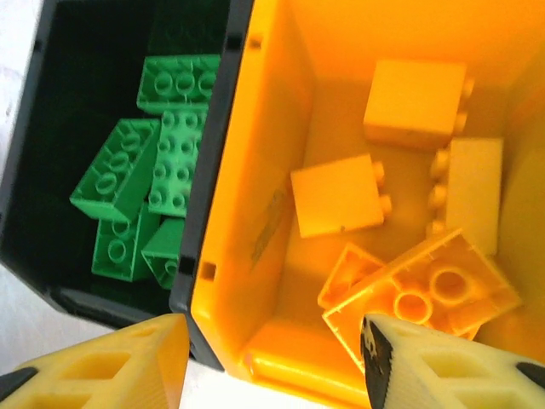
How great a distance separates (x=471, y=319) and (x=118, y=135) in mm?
210

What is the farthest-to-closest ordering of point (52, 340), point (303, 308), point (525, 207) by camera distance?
point (52, 340), point (303, 308), point (525, 207)

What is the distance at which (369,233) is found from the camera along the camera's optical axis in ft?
0.583

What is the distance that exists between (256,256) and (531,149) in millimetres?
118

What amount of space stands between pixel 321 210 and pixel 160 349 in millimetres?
102

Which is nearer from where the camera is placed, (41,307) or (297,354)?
(297,354)

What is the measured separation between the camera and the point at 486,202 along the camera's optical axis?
0.454 feet

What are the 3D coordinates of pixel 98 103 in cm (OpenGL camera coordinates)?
(-10.2, 6.1, -20.0)

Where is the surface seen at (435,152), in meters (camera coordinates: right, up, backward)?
(0.086, 0.027, -0.171)

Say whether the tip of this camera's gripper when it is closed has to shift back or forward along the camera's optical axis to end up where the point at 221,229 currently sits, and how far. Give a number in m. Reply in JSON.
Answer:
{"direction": "forward", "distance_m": 0.030}

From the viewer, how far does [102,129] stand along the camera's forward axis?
205 mm

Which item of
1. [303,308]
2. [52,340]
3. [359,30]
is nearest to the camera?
[359,30]

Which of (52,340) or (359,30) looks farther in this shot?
(52,340)

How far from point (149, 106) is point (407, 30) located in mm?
149

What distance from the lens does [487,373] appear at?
0.201ft

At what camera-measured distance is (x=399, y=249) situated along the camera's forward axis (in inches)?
6.76

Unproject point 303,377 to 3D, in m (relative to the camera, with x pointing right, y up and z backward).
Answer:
(0.015, -0.074, -0.142)

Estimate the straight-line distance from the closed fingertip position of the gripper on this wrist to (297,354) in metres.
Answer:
0.063

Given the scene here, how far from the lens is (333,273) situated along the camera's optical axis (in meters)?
0.153

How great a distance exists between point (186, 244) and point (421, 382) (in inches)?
3.64

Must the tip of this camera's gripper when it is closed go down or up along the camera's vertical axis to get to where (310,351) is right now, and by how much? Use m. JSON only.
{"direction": "down", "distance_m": 0.031}

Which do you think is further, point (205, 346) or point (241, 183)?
point (205, 346)

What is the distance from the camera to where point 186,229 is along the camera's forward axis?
0.422ft

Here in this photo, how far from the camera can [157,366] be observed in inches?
2.77

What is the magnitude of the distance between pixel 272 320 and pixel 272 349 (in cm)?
3.0

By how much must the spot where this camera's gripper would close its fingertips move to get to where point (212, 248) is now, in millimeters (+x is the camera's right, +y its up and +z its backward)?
(-22, 19, -30)

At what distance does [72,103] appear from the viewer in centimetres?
18.5
